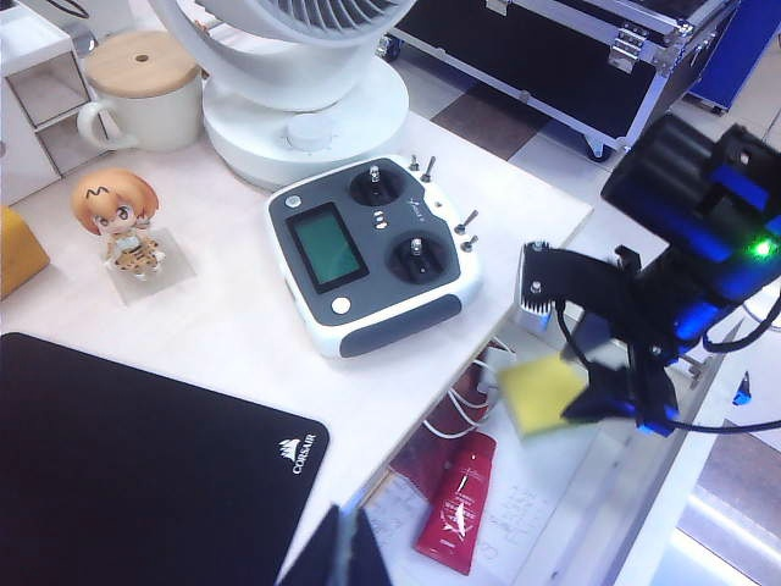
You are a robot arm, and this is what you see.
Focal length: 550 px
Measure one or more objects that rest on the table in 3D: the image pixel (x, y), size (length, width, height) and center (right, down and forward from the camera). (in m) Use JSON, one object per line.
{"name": "anime figurine", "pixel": [117, 205], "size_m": [0.049, 0.040, 0.099], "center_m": [-0.207, -0.047, 0.443]}

